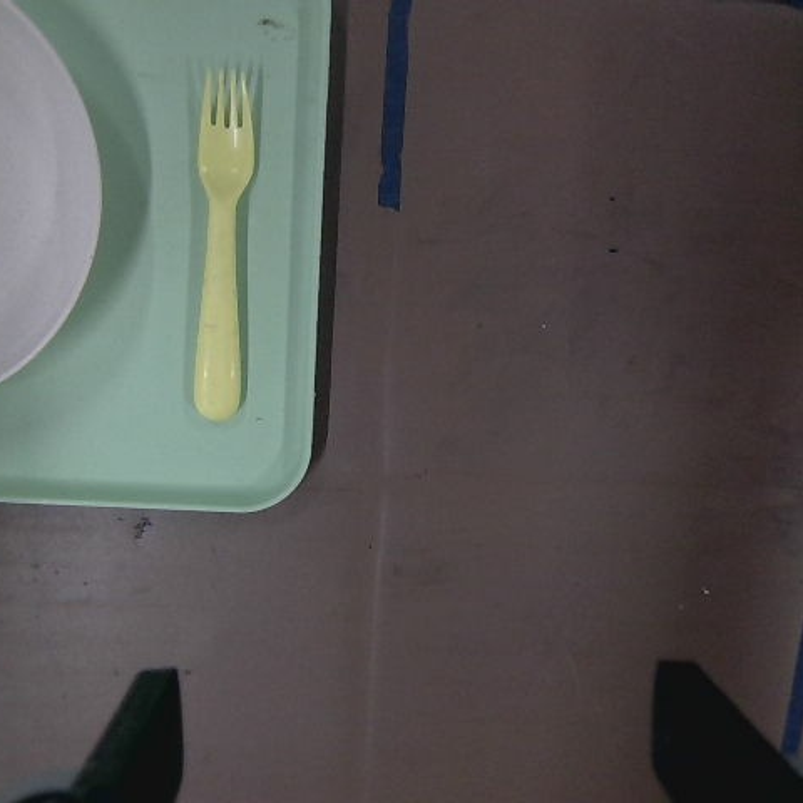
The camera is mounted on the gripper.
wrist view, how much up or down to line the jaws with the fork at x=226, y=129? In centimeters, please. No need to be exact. up 16 centimeters
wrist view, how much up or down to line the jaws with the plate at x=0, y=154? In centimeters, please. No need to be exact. up 15 centimeters
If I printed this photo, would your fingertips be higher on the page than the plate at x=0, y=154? no
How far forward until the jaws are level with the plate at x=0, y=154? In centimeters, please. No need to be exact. approx. 21 centimeters
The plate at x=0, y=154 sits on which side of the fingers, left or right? left
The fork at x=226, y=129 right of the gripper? no
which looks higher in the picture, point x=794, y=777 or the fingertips the fingertips
